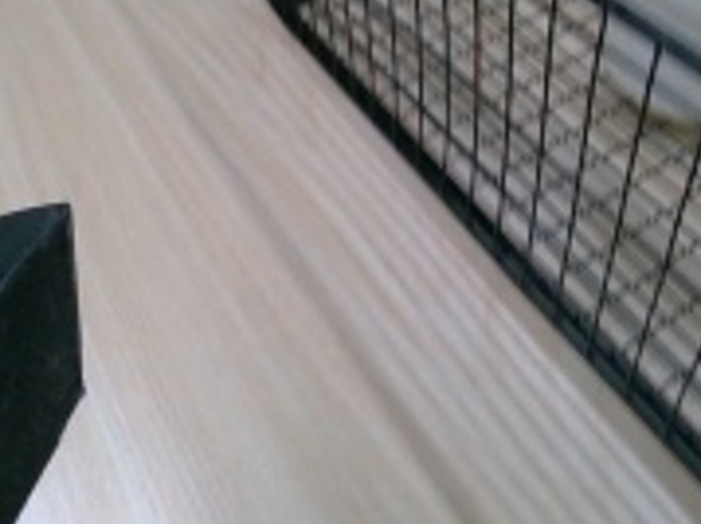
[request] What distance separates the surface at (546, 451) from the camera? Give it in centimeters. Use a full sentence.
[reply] The range from the camera to the surface at (546, 451) is 21.0 cm.
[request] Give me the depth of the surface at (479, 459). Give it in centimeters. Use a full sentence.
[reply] The range from the camera to the surface at (479, 459) is 21.1 cm.
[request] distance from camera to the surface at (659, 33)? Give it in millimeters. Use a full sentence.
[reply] Along the camera's viewing axis, the surface at (659, 33) is 140 mm out.
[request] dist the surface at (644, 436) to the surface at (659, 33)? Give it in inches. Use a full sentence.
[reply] In the real scene, the surface at (644, 436) and the surface at (659, 33) are separated by 4.2 in, point to point.
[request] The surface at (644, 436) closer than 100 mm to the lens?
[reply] no
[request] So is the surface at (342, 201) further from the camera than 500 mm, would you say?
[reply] no
